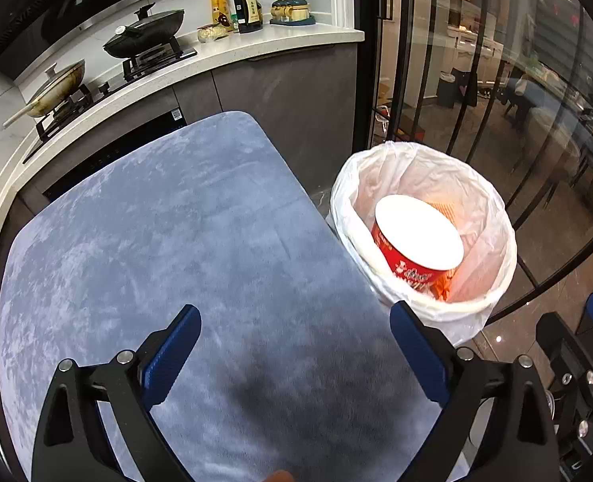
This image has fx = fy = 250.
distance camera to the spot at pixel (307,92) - 28.9 inches
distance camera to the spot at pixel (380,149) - 12.2 inches
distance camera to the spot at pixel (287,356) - 7.3 inches
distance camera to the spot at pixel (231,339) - 7.6 inches
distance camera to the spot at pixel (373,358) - 7.1 inches
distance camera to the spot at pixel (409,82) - 24.8 inches
